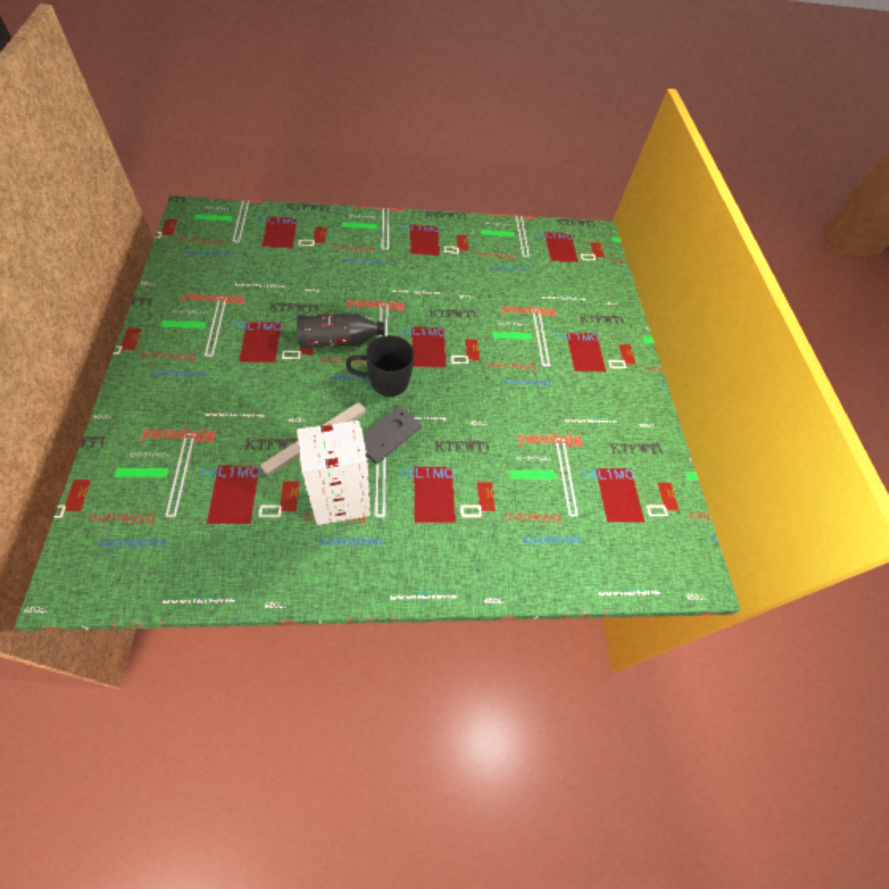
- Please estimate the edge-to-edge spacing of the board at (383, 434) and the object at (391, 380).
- 2.9 centimetres
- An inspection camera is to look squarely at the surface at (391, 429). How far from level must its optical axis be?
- 83 degrees
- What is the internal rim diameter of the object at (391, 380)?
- 8.9 centimetres
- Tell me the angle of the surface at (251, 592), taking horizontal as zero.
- 0 degrees
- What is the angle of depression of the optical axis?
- 58 degrees
